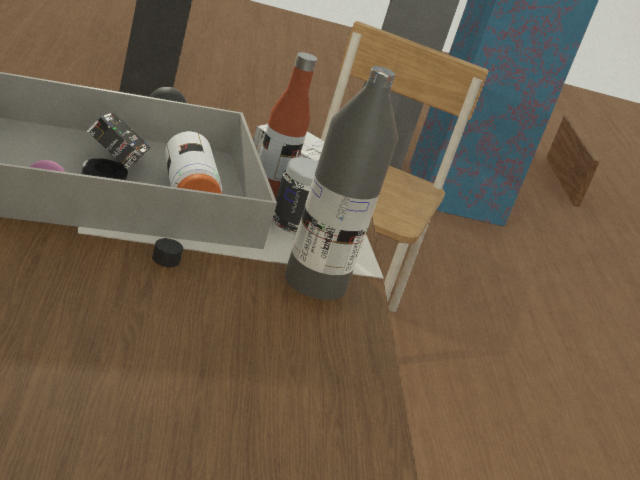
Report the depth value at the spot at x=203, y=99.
roughly 4.35 meters
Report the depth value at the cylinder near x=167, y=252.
roughly 1.27 meters
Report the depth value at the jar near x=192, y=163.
roughly 1.40 meters
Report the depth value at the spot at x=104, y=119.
roughly 1.42 meters
